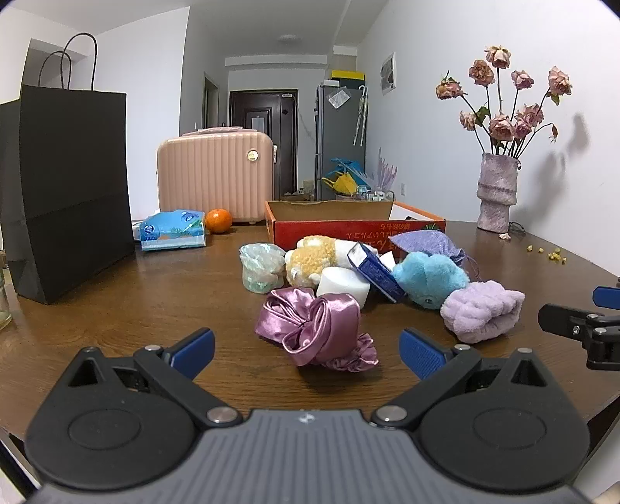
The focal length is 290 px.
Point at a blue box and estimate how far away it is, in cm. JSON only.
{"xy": [374, 275], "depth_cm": 33.3}
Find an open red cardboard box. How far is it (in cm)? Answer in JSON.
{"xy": [349, 227], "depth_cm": 47.0}
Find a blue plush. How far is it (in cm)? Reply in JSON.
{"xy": [428, 277], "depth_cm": 30.1}
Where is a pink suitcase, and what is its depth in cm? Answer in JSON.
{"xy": [215, 175], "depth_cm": 67.1}
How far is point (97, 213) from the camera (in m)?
0.403
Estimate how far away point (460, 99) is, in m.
1.176
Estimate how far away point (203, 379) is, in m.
0.216
